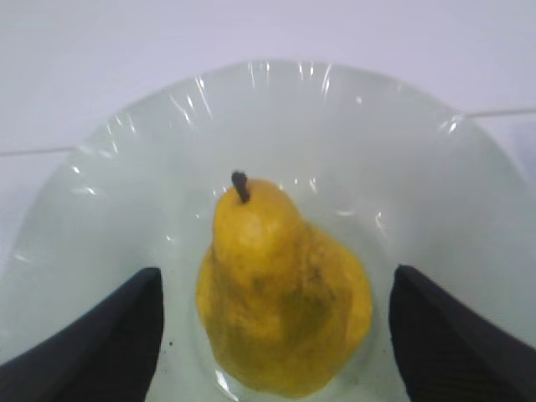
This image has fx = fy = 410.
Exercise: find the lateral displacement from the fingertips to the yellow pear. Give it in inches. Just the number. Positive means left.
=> -0.1
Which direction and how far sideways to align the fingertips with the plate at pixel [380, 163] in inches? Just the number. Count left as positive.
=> -2.1
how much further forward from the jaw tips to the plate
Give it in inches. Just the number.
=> 3.9
